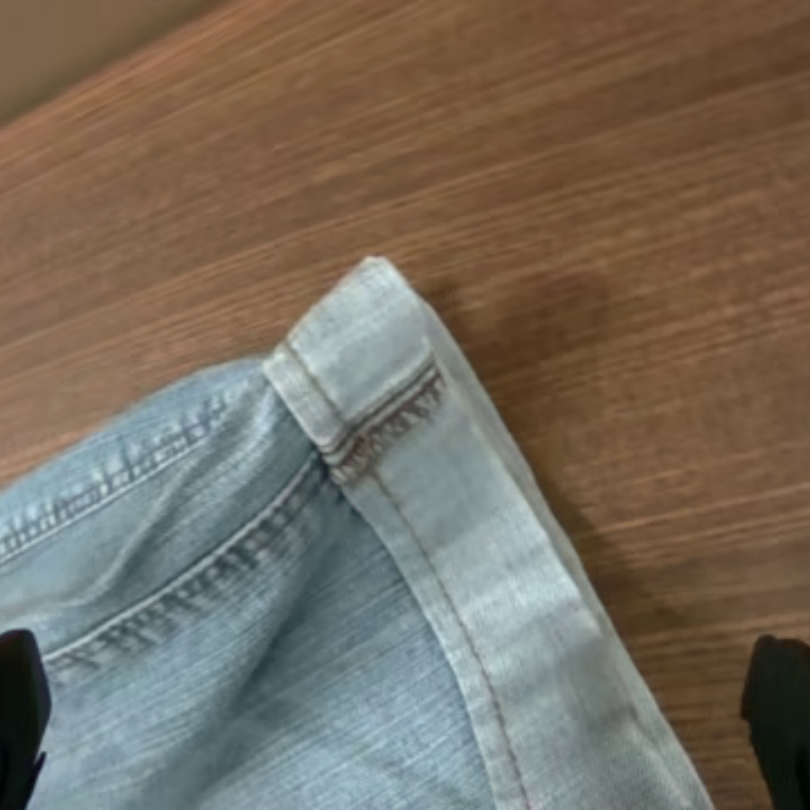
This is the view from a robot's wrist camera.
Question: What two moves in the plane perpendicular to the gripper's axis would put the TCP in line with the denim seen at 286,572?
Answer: 0.034 m left and 0.050 m down.

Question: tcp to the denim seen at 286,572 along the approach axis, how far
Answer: 0.085 m.

